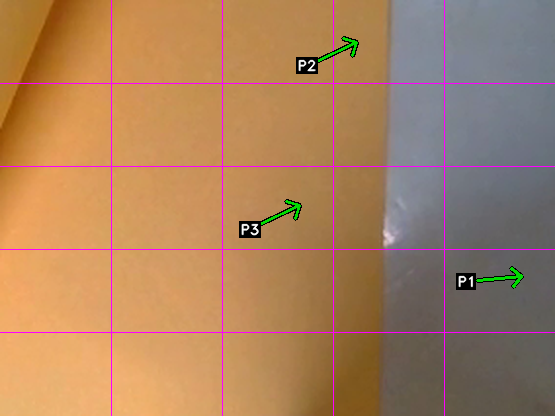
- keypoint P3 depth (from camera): 0.077 m
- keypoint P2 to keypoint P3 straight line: 0.018 m
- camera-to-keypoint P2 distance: 0.068 m
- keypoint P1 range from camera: 0.067 m
